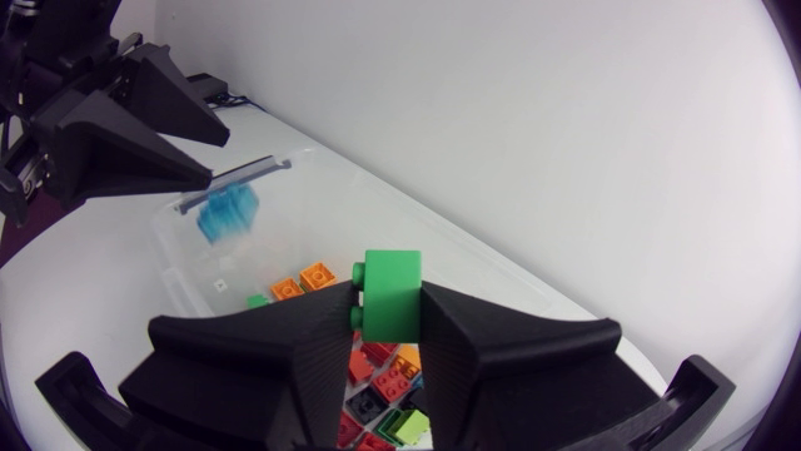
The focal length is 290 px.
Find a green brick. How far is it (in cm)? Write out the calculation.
Position in the image: (391, 272)
Endpoints: (384, 342), (386, 249)
Apparent span = sqrt((386 - 384)^2 + (342 - 249)^2) = 93 px
Actual span: about 3.1 cm
Depth = focal length * actual span / apparent span = 290 * 3.1 / 93 = 9.7 cm
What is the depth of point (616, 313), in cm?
38.3
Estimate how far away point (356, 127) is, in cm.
58.4
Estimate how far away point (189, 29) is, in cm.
92.3
